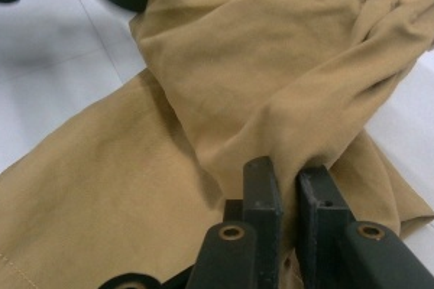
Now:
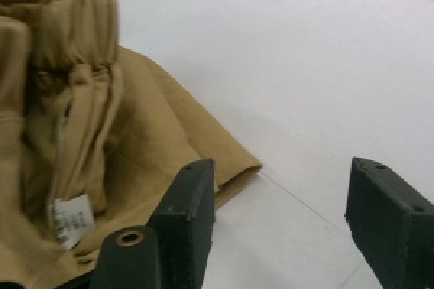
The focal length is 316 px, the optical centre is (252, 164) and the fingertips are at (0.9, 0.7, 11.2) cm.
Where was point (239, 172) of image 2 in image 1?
[408, 219]
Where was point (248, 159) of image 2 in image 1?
[420, 208]
